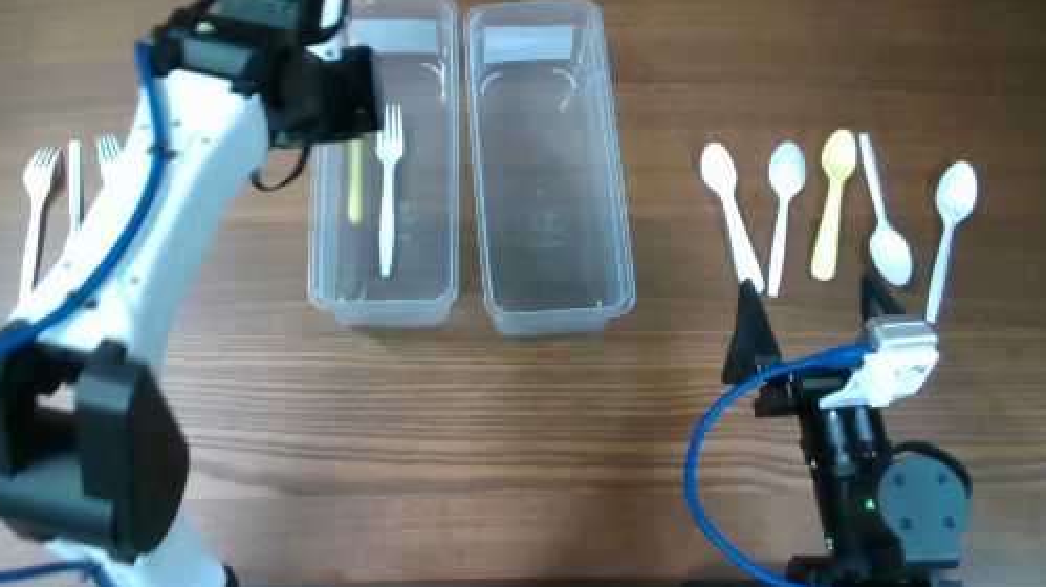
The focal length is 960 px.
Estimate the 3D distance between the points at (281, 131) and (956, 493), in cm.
52.7
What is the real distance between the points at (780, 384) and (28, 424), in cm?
48.9
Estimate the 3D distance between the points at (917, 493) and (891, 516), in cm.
2.2
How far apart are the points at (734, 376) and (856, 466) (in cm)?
10.4
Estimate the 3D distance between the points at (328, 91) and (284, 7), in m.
0.093
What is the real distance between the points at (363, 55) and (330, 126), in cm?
5.9
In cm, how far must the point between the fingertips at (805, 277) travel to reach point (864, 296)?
5.1
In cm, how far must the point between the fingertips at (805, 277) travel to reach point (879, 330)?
7.3
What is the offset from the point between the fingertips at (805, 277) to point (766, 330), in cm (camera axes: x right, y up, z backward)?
-4.5, -3.8, 4.7
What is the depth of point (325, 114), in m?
0.698
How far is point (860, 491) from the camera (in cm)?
61.8
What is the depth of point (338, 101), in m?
0.710
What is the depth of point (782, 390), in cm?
68.2
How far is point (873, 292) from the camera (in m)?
0.738
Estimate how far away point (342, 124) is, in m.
0.724
